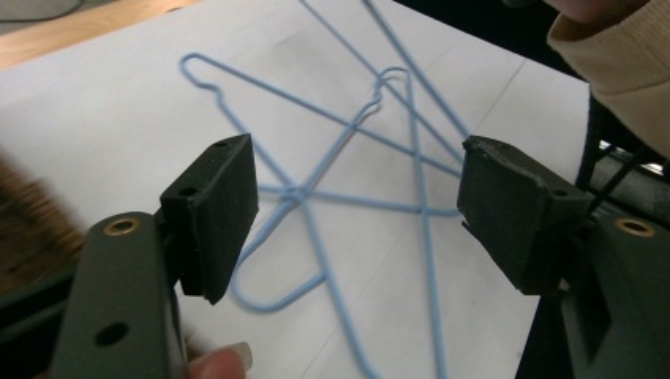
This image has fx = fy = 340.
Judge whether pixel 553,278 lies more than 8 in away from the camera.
no

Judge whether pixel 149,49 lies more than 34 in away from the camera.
no

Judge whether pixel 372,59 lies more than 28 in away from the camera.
no

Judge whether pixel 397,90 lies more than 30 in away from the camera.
no

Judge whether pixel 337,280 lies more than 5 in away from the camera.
yes

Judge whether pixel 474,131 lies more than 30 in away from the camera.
no

